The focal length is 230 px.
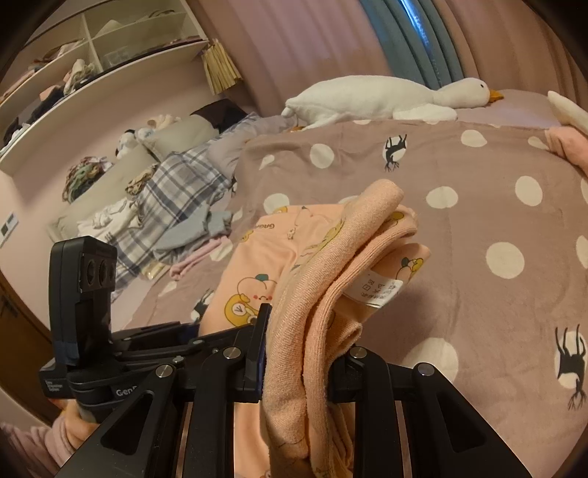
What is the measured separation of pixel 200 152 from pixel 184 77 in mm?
888

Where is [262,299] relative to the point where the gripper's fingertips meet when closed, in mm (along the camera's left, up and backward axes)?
(25, 1, -48)

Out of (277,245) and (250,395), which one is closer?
(250,395)

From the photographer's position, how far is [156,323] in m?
0.442

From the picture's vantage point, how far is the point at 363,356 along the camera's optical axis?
0.255 feet

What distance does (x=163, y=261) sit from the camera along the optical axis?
0.560m

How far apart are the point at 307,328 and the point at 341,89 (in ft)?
2.371

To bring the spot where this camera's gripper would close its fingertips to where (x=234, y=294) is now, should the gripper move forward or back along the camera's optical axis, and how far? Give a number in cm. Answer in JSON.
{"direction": "forward", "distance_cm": 5.0}

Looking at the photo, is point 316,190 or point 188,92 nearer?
point 316,190

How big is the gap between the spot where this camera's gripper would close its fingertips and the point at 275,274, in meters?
0.065

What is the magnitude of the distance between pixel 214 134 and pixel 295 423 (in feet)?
4.589

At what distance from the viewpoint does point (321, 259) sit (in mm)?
79

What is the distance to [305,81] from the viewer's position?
1096 mm

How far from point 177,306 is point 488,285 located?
571 mm

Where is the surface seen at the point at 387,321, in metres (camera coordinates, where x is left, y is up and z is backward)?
(-0.112, -0.081, -0.246)

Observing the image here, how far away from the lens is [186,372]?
0.069 meters

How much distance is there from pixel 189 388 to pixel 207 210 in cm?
66.9

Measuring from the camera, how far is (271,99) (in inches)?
51.51

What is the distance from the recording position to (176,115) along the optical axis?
1.196 meters

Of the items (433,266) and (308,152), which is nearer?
(433,266)

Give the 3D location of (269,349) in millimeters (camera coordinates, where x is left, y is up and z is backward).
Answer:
(9, -36, -79)

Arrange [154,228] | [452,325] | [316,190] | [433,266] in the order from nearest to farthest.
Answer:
[452,325]
[433,266]
[316,190]
[154,228]

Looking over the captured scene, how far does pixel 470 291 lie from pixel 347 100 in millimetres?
607

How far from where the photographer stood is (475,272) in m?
0.229

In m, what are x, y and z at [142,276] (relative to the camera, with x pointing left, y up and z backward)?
(0.548, -0.082, -0.693)

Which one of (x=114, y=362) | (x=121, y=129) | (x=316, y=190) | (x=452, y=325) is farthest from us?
(x=121, y=129)

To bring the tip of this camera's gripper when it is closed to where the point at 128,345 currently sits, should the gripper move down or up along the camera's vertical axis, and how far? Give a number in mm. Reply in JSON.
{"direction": "down", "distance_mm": 36}
